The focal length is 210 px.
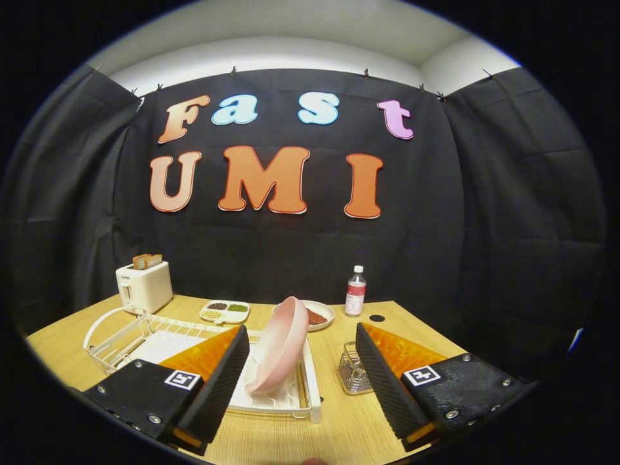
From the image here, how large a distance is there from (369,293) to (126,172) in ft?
4.39

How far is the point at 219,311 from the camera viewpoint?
0.56m

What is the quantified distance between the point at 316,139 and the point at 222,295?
81.8 cm

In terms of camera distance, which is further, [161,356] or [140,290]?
[140,290]

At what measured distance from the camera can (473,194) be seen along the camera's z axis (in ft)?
2.38

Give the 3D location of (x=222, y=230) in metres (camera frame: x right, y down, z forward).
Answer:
(-0.334, -0.009, 0.762)

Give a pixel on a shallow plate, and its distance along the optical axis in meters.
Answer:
(322,316), 0.584 meters

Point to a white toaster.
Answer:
(144, 286)

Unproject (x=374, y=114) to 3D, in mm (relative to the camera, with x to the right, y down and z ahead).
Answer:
(307, -625, 801)

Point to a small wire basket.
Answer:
[353, 371]

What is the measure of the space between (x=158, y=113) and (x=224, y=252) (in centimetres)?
97.3

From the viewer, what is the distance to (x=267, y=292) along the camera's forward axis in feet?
2.53

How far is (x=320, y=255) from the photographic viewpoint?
2.563 feet

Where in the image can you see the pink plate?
(281,345)

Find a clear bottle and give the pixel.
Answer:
[356, 292]

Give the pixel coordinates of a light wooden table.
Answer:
[332,433]

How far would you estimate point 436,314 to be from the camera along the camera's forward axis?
77.0 centimetres

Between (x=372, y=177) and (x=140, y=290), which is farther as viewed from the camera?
(x=372, y=177)

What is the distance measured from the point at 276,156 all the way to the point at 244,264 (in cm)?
49.6

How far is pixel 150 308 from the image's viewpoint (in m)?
0.45

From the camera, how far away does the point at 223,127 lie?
765 mm

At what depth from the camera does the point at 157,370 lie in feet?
0.18

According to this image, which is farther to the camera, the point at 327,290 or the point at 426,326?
the point at 327,290
